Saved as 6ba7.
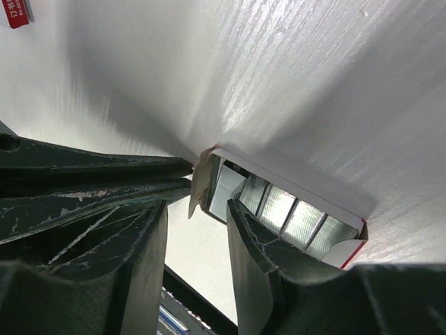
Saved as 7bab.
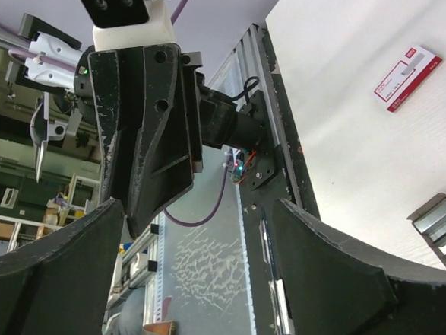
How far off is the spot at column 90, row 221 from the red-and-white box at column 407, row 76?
Approximately 37.4 centimeters.

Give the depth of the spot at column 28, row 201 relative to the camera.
Approximately 460.0 centimeters.

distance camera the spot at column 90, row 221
Approximately 10.7 centimeters.

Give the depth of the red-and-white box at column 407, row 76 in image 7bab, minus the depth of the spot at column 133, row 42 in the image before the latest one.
23.0 centimeters.

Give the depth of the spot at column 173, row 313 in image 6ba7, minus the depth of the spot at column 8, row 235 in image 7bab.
-289.6 centimeters.

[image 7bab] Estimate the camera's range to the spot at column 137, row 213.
Approximately 17.0 centimeters.

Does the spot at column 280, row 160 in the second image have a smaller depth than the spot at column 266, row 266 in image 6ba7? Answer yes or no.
No.

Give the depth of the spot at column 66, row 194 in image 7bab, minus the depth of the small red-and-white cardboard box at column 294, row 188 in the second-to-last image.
467.0 centimeters.

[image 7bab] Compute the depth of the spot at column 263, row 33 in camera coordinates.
Approximately 74.8 centimeters.

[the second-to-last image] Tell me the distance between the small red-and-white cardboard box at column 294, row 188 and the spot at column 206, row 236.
Approximately 8.2 centimeters.

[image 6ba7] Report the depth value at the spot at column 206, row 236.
Approximately 20.0 centimeters.

